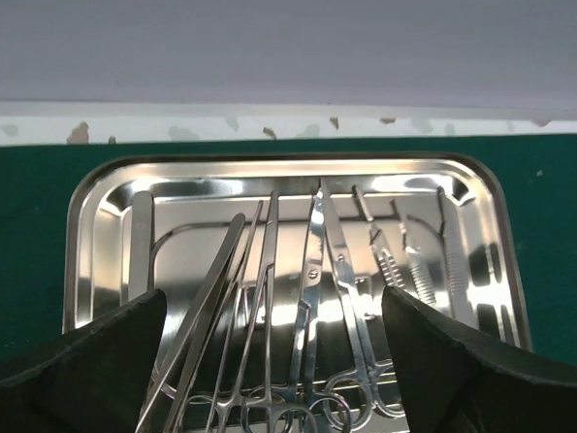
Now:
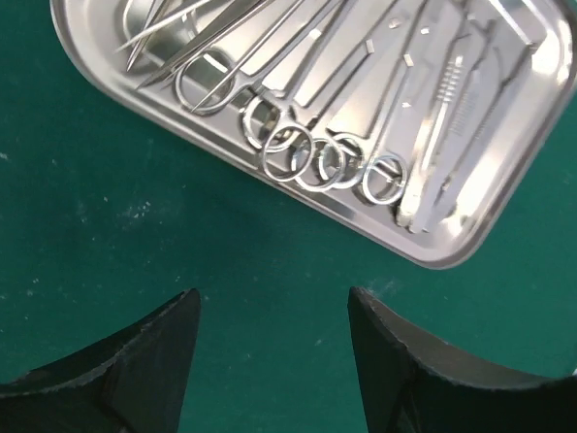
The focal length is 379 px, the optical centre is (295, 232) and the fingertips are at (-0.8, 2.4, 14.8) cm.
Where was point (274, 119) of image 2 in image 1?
[267, 415]
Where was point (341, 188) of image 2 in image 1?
[363, 426]
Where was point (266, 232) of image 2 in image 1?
out of view
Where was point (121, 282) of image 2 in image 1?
out of view
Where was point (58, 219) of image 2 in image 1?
out of view
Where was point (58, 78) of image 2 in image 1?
out of view
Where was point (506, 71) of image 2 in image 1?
[435, 223]
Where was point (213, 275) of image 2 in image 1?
out of view
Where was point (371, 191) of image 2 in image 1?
[391, 403]
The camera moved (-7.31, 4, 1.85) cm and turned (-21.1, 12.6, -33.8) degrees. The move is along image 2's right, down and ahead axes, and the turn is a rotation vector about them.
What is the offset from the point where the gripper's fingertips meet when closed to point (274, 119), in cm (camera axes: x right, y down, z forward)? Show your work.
Match in image 1: (267, 415)
Lens distortion: small
Corrected for the turn = (267, 415) rotated by (21.1, -12.6, 33.8) degrees = (133, 208)
Parallax in x = 133 − 274 = -141 px
Pixels from centre = 133 − 295 = -162 px
Depth = (focal length × move right − pixels from centre × move ahead) ÷ parallax = (379 × (-7.31) − (-162) × 1.85) ÷ (-141) = (-2770.49 − (-299.7)) ÷ (-141) = -2470.79 ÷ (-141) = 17.5 cm
Right of the camera = (x − centre x) × depth ÷ focal length = (274 − 295) × 17.5 ÷ 379 = -1.0 cm
Down from the camera = (y − centre y) × depth ÷ focal length = (119 − 232) × 17.5 ÷ 379 = -5.2 cm
From the fingertips = (right, down, depth) − fingertips = (-1.0, -5.2, 17.5) − (-0.8, 2.4, 14.8) = (-0.2, -7.6, 2.7) cm
Between the fingers? no
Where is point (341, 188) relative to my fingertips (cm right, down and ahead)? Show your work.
Match in image 1: (363, 426)
Lens distortion: small
Corrected for the turn = (363, 426) rotated by (21.1, -12.6, 33.8) degrees = (210, 261)
Parallax in x = 210 − 341 = -131 px
Pixels from centre = 210 − 295 = -85 px
Depth = (focal length × move right − pixels from centre × move ahead) ÷ parallax = (379 × (-7.31) − (-85) × 1.85) ÷ (-131) = (-2770.49 − (-157.25)) ÷ (-131) = -2613.24 ÷ (-131) = 19.9 cm
Right of the camera = (x − centre x) × depth ÷ focal length = (341 − 295) × 19.9 ÷ 379 = 2.4 cm
Down from the camera = (y − centre y) × depth ÷ focal length = (188 − 232) × 19.9 ÷ 379 = -2.3 cm
From the fingertips = (right, down, depth) − fingertips = (2.4, -2.3, 19.9) − (-0.8, 2.4, 14.8) = (3.2, -4.7, 5.1) cm
Between the fingers? no
